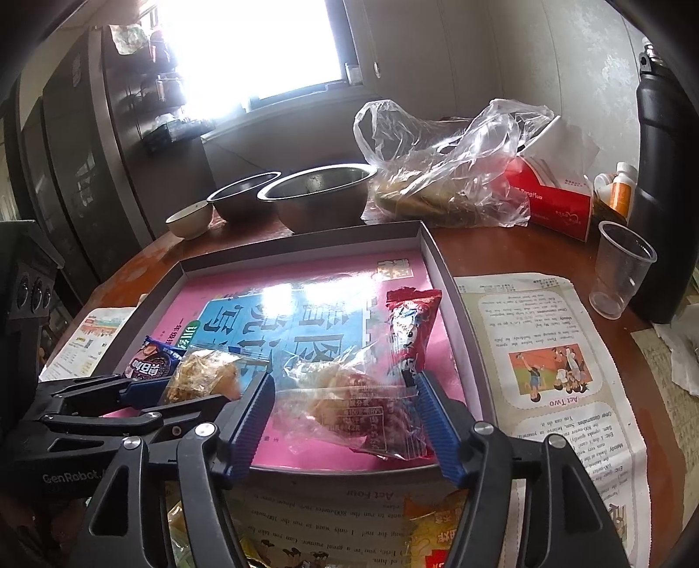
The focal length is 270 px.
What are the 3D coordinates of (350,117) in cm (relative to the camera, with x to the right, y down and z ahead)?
(1.6, -86.8, 101.6)

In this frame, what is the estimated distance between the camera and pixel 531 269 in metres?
0.23

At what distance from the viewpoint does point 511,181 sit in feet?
0.95

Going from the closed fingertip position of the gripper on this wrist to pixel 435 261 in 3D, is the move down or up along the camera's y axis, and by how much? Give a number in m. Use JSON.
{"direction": "up", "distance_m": 0.073}

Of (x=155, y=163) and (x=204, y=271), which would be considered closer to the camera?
(x=204, y=271)

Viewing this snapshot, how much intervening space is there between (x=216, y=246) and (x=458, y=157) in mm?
390

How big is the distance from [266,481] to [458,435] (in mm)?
114

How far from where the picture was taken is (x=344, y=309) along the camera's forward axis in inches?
8.49

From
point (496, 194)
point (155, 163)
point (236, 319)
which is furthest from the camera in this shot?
point (155, 163)

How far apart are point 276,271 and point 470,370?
0.22 metres

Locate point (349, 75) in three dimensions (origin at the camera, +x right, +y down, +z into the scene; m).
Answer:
(0.014, -1.071, 0.909)

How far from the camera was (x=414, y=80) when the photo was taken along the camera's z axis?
0.86 meters

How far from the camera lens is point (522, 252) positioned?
254 mm

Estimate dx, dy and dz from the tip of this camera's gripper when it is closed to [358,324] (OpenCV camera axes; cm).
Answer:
(0.7, -2.2, 7.1)

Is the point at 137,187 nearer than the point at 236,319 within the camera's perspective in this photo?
No

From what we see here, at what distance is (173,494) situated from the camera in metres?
0.11

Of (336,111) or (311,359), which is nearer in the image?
(311,359)

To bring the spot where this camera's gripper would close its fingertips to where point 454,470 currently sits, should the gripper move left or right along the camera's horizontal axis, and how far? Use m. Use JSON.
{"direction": "right", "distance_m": 0.031}

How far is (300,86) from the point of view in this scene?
99.2cm

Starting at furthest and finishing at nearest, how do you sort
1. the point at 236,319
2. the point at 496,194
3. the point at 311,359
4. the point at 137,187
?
1. the point at 137,187
2. the point at 496,194
3. the point at 236,319
4. the point at 311,359

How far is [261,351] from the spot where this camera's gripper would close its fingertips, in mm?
91

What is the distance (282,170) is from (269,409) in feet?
4.37

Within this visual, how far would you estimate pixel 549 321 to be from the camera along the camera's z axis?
17.2cm

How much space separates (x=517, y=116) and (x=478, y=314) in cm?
21.0

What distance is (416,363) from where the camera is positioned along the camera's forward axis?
0.12 meters

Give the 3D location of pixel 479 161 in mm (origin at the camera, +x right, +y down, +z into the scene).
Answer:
(128, -140, 209)

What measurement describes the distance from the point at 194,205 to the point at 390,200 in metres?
0.47
